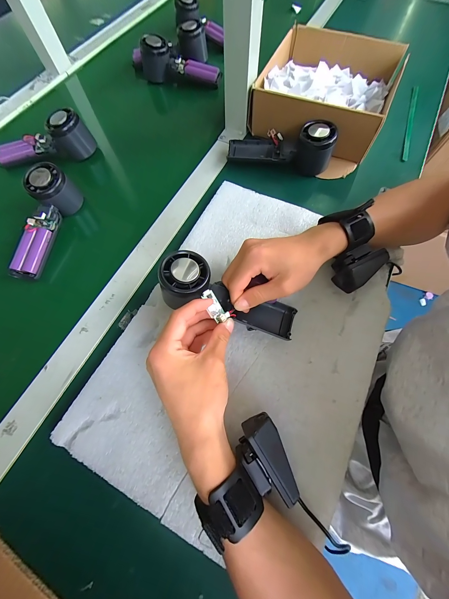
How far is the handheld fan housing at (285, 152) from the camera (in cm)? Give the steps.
Opposite edges: (229, 141), (329, 162)
Actual span ≈ 16.2 cm
Span in pixels = sqrt((329 - 229)^2 + (162 - 141)^2) = 102 px
Focal length ≈ 230 px
Distance = focal length * actual span / span in pixels = 230 * 16.2 / 102 = 36.5 cm
